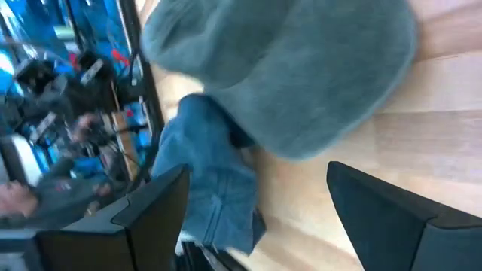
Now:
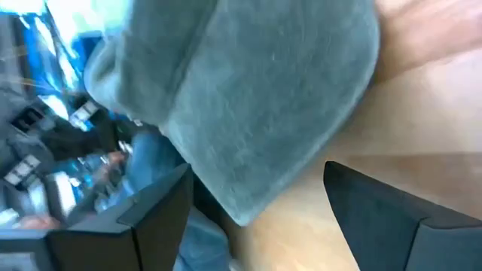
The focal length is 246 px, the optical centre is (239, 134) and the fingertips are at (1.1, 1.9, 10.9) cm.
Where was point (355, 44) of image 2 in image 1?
[402, 39]
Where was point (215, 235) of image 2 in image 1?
[249, 176]
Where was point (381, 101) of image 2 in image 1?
[418, 76]
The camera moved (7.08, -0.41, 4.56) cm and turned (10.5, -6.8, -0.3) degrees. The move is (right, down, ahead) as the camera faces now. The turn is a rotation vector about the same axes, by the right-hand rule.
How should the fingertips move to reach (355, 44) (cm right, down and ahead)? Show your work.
In image 1: (402, 39)
Lens distortion: small
Corrected for the turn = (402, 39) rotated by (-10.5, 6.8, 0.3) degrees = (438, 83)
Shift in x = 438 − 355 = 83 px
Pixels from centre = 438 − 239 = 199 px
Depth = (focal length × move right − pixels from centre × move ahead) / shift = (246 × 7.08 − 199 × 4.56) / 83 = (1741.68 − 907.44) / 83 = 834.24 / 83 = 10.1 cm
Right of the camera = (x − centre x) × depth / focal length = (355 − 239) × 10.1 / 246 = 4.8 cm
Down from the camera = (y − centre y) × depth / focal length = (44 − 134) × 10.1 / 246 = -3.7 cm
Offset = (right, down, depth) − fingertips = (4.8, -3.7, 10.1) − (1.1, 1.9, 10.9) = (3.7, -5.6, -0.8) cm
Between the fingers? no
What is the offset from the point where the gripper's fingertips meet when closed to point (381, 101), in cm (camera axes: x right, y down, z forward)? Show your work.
In image 1: (418, 76)
Lens distortion: small
Corrected for the turn = (418, 76) rotated by (-10.5, 6.8, 0.3) degrees = (461, 120)
Shift in x = 461 − 381 = 80 px
Pixels from centre = 461 − 239 = 222 px
Depth = (focal length × move right − pixels from centre × move ahead) / shift = (246 × 7.08 − 222 × 4.56) / 80 = (1741.68 − 1012.32) / 80 = 729.36 / 80 = 9.1 cm
Right of the camera = (x − centre x) × depth / focal length = (381 − 239) × 9.1 / 246 = 5.3 cm
Down from the camera = (y − centre y) × depth / focal length = (101 − 134) × 9.1 / 246 = -1.2 cm
Offset = (right, down, depth) − fingertips = (5.3, -1.2, 9.1) − (1.1, 1.9, 10.9) = (4.2, -3.1, -1.8) cm
Between the fingers? no
